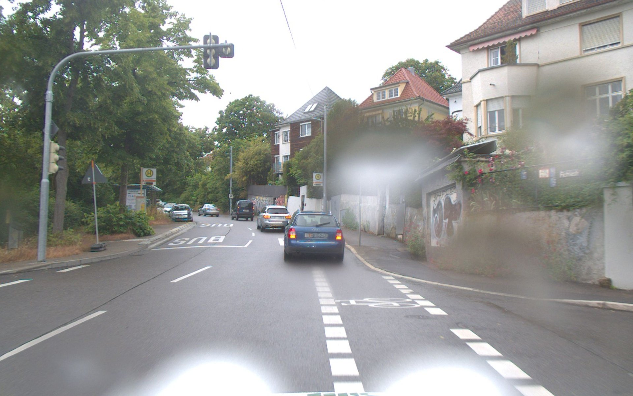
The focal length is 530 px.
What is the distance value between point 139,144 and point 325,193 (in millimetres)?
16146

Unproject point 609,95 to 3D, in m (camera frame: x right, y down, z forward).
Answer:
(13.69, -4.49, 25.37)

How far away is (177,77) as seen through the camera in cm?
2551

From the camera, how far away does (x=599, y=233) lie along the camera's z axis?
10.5 metres

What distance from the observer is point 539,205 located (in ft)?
38.1

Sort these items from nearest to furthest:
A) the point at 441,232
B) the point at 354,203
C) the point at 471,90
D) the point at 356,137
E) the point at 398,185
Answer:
the point at 441,232
the point at 398,185
the point at 471,90
the point at 354,203
the point at 356,137

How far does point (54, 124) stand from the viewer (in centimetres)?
1520

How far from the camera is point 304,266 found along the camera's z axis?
13976 millimetres

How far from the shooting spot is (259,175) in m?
67.7

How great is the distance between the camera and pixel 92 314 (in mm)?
7318

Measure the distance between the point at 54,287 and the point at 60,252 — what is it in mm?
7369

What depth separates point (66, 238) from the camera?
1812 centimetres

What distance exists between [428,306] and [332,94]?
196 ft

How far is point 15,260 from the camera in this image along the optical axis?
16.2 meters

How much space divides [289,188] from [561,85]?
30.8 m

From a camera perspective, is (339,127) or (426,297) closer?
(426,297)

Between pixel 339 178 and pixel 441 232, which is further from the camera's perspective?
pixel 339 178

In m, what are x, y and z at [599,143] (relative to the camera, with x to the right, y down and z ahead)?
(5.52, -0.98, 10.56)

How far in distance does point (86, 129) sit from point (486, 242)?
44.3 ft

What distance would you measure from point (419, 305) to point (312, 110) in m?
56.8

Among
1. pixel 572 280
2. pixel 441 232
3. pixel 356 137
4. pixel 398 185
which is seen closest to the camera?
pixel 572 280

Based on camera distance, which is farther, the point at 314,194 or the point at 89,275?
the point at 314,194

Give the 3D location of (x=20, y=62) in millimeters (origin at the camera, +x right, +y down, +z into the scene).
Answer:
(-8763, -3673, 15504)
